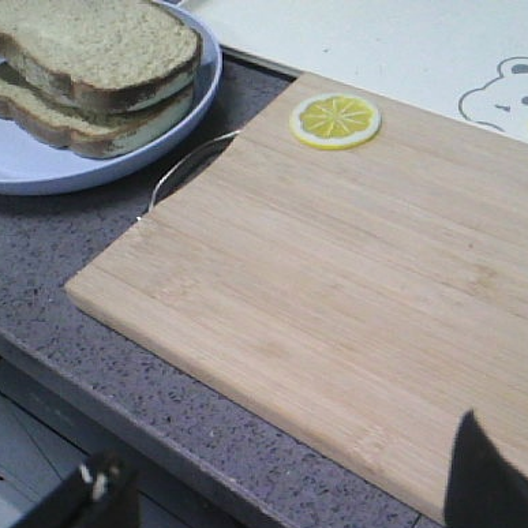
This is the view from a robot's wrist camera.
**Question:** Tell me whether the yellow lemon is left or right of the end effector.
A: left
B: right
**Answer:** B

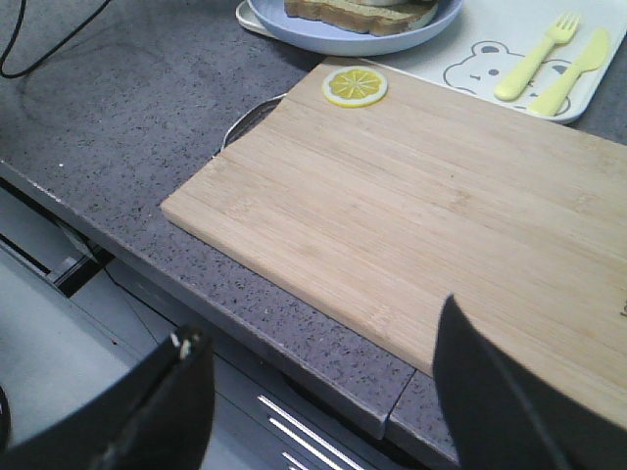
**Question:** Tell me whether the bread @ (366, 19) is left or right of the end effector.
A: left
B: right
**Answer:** B

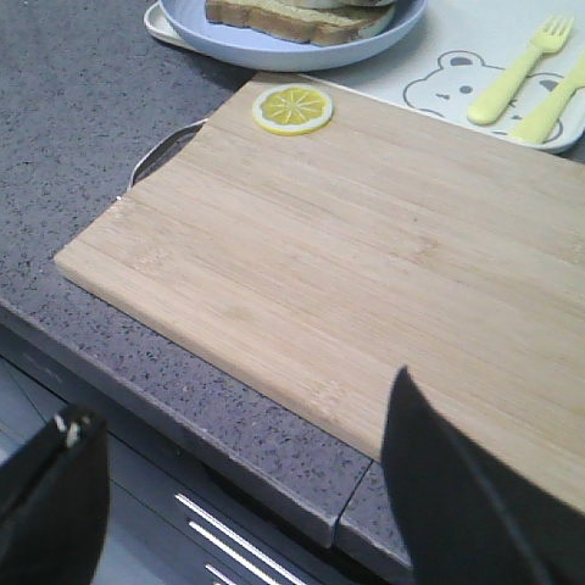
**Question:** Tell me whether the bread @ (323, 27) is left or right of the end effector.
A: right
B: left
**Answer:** A

